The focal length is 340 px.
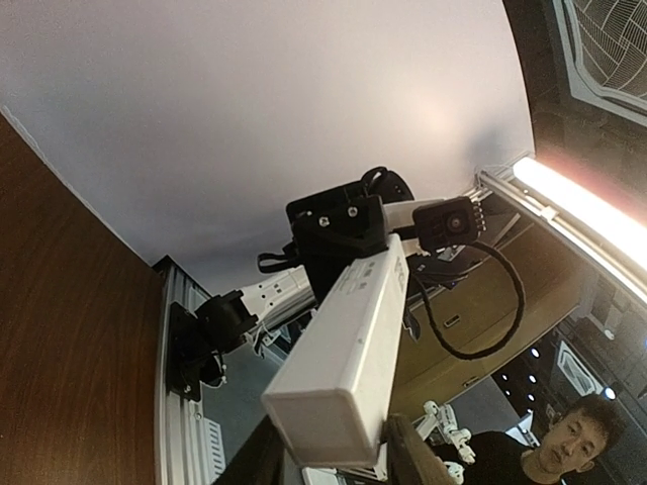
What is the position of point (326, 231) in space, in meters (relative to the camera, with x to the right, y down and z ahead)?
(-0.004, -0.013, 0.211)

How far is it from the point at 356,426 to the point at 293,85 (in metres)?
0.597

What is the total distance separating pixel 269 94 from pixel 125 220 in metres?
0.368

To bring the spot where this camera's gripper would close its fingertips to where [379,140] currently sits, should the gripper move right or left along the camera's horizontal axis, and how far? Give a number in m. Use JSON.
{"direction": "right", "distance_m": 0.095}

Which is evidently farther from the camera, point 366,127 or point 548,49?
point 548,49

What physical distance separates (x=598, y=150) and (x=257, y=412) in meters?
2.266

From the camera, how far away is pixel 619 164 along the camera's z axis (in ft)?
4.897

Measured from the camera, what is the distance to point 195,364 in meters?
0.525

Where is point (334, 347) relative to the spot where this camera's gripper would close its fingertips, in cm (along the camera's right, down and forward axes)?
(-0.1, -2.6, 0.2)

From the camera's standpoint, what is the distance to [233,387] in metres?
0.619

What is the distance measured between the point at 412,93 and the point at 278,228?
0.398 meters

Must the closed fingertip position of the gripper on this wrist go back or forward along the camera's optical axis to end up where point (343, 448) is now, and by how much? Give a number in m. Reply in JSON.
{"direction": "back", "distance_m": 0.017}

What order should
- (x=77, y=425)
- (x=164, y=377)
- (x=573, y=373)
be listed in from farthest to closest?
(x=573, y=373) → (x=164, y=377) → (x=77, y=425)

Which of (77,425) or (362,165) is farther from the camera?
(362,165)

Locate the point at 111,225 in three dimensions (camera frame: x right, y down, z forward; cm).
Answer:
(-43.8, -5.3, 57.8)

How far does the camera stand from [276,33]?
497mm

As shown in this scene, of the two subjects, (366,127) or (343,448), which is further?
(366,127)

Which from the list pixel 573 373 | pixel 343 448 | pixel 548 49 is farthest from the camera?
pixel 573 373

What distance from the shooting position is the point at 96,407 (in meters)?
0.308

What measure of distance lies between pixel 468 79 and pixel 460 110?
7.5cm

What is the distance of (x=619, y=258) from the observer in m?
0.461

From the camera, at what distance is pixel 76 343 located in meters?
0.336

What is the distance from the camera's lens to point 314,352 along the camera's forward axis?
9.6 centimetres

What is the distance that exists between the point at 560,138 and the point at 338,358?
8.223ft

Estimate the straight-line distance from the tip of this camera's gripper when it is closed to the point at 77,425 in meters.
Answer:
0.358

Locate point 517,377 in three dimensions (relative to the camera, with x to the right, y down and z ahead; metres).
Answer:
(2.639, 1.785, 4.169)

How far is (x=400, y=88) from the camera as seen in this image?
2.020 feet
